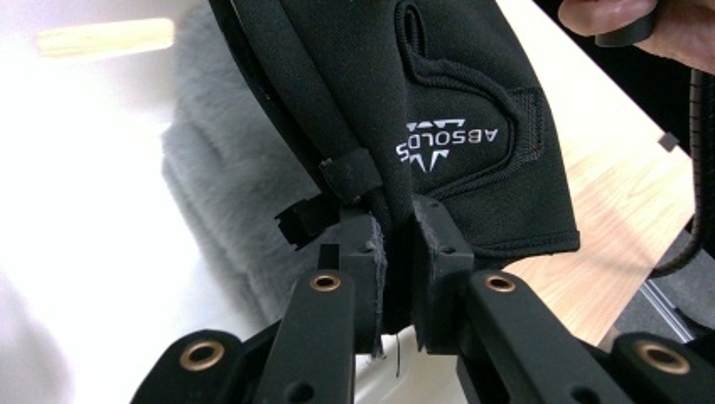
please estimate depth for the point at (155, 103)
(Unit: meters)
0.274 meters
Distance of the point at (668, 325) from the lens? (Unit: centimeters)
120.9 centimeters
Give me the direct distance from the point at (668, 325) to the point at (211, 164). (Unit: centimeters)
156.9 centimeters
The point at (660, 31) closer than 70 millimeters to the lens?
No
